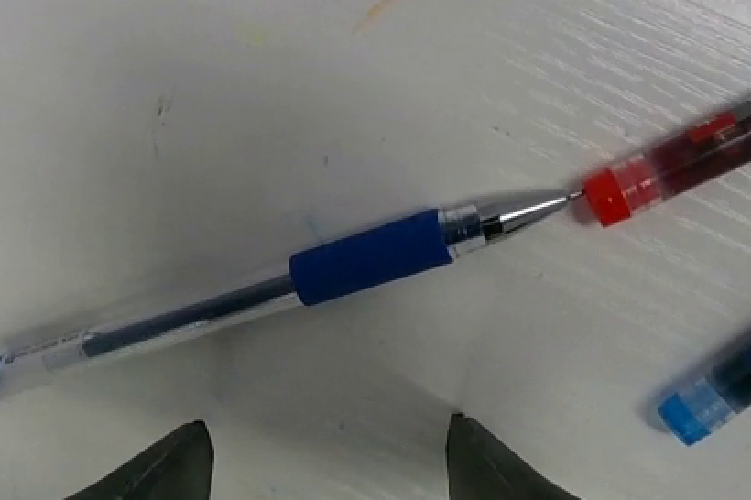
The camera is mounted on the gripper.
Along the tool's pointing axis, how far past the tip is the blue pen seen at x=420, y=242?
18 millimetres in the pointing direction.
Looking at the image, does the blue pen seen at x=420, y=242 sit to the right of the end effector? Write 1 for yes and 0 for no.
1
